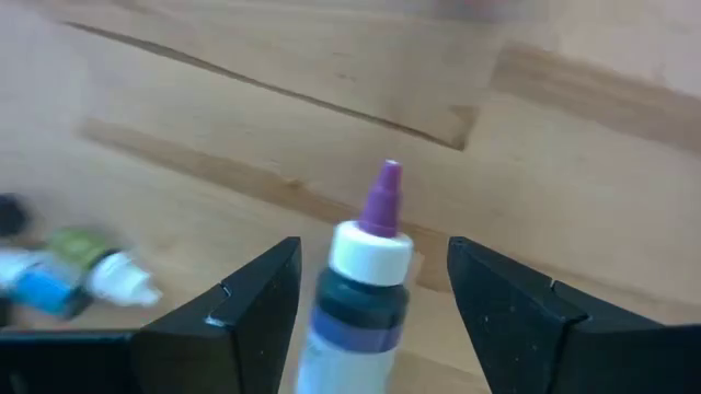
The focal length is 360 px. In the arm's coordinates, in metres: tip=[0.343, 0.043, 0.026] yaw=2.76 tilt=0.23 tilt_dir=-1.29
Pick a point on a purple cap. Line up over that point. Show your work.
Purple cap: at (378, 222)
Going straight down, the gripper lands at: (384, 257)
Offset right in the picture ≈ -0.002 m
Offset up in the picture ≈ 0.009 m
Picture right, in the arm's axes = (cos(yaw), sin(yaw)) = (cos(2.76), sin(2.76)) = (-0.928, 0.372)
Picture up, in the arm's axes = (-sin(yaw), cos(yaw)) = (-0.372, -0.928)
Move = offset right · picture right + offset up · picture up = -0.002 · (-0.928, 0.372) + 0.009 · (-0.372, -0.928) = (-0.001, -0.009) m
Goal = tip + move = (0.343, 0.043) + (-0.001, -0.009) = (0.342, 0.034) m
Distance to move = √((-0.001)² + (-0.009)²) = 0.009 m
Lined up before the move (within 0.02 m)? 0.009 < 0.02, so yes
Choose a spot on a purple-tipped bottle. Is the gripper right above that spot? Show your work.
Purple-tipped bottle: at (358, 312)
Going straight down, the gripper lands at: (384, 257)
Offset right in the picture ≈ -0.006 m
Offset up in the picture ≈ -0.017 m
Picture right, in the arm's axes = (cos(yaw), sin(yaw)) = (cos(2.76), sin(2.76)) = (-0.928, 0.372)
Picture up, in the arm's axes = (-sin(yaw), cos(yaw)) = (-0.372, -0.928)
Move = offset right · picture right + offset up · picture up = -0.006 · (-0.928, 0.372) + (-0.017) · (-0.372, -0.928) = (0.012, 0.014) m
Goal = tip + move = (0.343, 0.043) + (0.012, 0.014) = (0.355, 0.057) m
Distance to move = √(0.012² + 0.014²) = 0.018 m
Lined up (within 0.02 m)? 0.018 < 0.02, so yes
